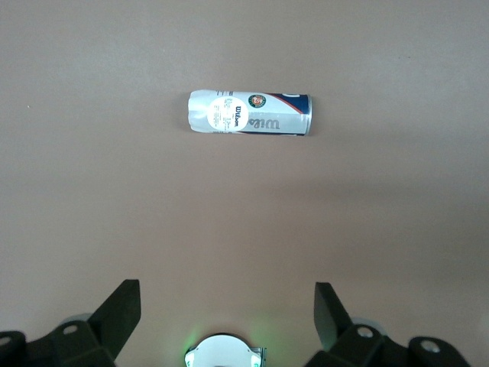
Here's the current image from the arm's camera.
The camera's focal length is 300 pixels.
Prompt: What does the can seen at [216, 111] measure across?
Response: Something like 7.1 cm.

